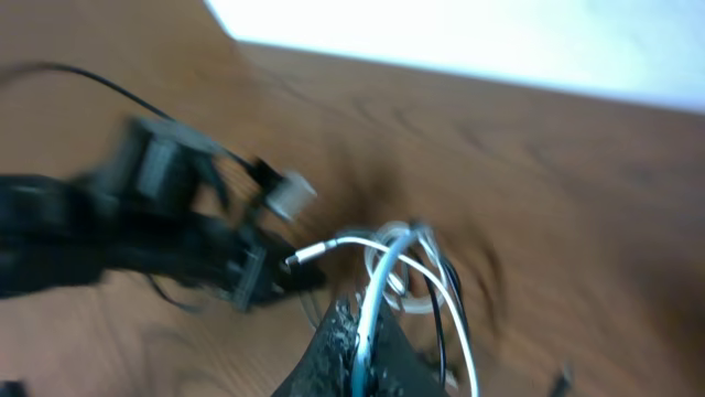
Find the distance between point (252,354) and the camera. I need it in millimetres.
Roughly 410 millimetres from the viewpoint.
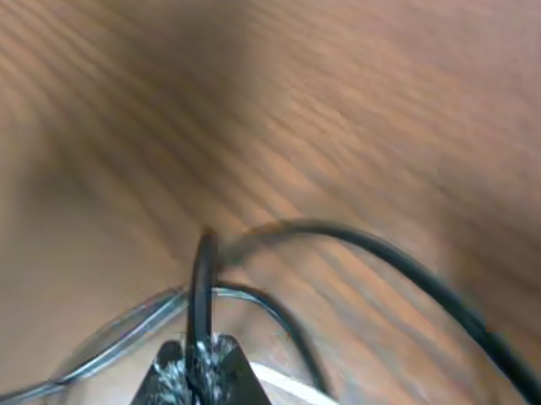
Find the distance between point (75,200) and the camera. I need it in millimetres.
Roughly 246 millimetres from the viewpoint.
